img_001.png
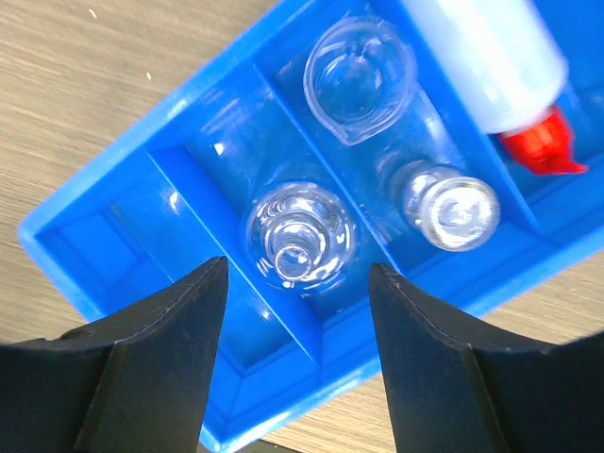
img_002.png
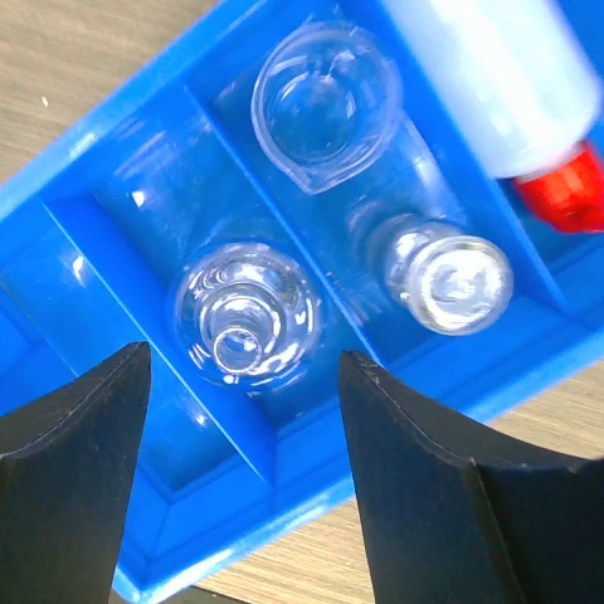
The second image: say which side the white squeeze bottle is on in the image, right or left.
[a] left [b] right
b
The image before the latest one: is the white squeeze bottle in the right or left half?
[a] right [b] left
a
